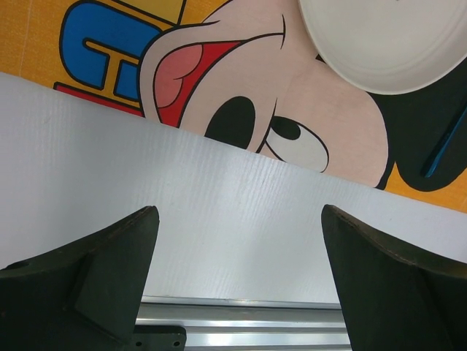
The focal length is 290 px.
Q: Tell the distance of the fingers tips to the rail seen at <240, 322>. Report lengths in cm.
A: Around 24.0 cm.
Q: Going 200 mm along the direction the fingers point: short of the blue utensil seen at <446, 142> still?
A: No.
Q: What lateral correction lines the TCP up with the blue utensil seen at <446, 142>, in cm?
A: Right 23.1 cm.
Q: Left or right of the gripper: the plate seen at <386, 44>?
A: Right.
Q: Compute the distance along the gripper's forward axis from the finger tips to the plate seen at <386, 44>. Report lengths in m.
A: Around 0.174 m.
